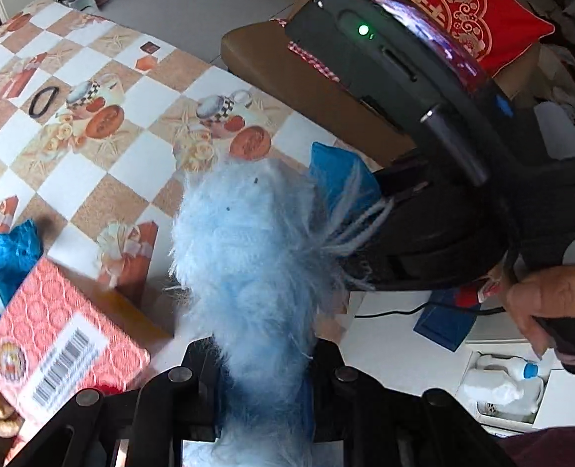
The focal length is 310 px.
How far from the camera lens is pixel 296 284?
0.08 m

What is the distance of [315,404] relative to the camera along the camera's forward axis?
0.07 meters

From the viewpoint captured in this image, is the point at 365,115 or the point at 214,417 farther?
the point at 365,115

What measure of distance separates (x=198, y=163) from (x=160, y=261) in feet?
0.37

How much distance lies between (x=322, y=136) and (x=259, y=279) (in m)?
0.32

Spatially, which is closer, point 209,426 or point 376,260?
point 209,426

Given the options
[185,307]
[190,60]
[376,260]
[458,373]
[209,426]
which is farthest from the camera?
[458,373]

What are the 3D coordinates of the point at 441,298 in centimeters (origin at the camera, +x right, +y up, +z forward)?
(55.0, -22.5, 97.7)

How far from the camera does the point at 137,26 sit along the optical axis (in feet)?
3.30

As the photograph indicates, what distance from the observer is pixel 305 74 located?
543 mm

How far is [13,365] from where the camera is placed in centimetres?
9.5

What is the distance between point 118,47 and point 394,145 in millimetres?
507

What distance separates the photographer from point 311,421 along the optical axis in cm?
7.0

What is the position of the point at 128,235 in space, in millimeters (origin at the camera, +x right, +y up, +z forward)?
(-156, -2, 273)

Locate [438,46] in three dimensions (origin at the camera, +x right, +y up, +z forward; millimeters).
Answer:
(46, 55, 70)

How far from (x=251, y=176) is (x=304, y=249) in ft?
0.08

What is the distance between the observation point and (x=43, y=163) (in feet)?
0.86

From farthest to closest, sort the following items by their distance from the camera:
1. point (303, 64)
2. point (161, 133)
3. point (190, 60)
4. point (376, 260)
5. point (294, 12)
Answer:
point (294, 12)
point (303, 64)
point (190, 60)
point (161, 133)
point (376, 260)

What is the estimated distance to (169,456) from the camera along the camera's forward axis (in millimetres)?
47

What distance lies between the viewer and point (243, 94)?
35.3 centimetres

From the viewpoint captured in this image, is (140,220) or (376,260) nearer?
(376,260)

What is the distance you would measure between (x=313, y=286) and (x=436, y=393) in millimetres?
47

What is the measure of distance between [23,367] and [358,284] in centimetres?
16.0
